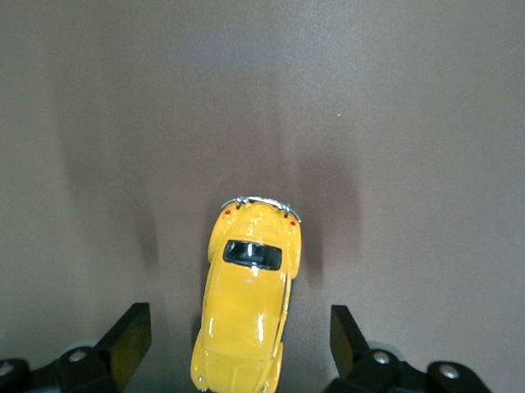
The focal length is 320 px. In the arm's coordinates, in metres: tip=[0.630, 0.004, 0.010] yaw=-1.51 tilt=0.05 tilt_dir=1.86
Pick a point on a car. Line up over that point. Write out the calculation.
Car: at (246, 307)
Spot straight below the gripper: (243, 313)
Gap right in the image ≈ 0.004 m
Gap up in the image ≈ 0.011 m
Image right, in the arm's axes = (cos(yaw), sin(yaw)) = (cos(-1.51), sin(-1.51)) = (0.061, -0.998)
Image up, in the arm's axes = (-sin(yaw), cos(yaw)) = (0.998, 0.061)
Move = gap right · image right + gap up · image up = 0.004 · (0.061, -0.998) + 0.011 · (0.998, 0.061) = (0.011, -0.003) m
New position = tip + move = (0.630, 0.004) + (0.011, -0.003) = (0.641, 0.001) m
Distance to move = √(0.011² + (-0.003)²) = 0.011 m
Lined up already (within 0.02 m)? 0.011 < 0.02, so yes
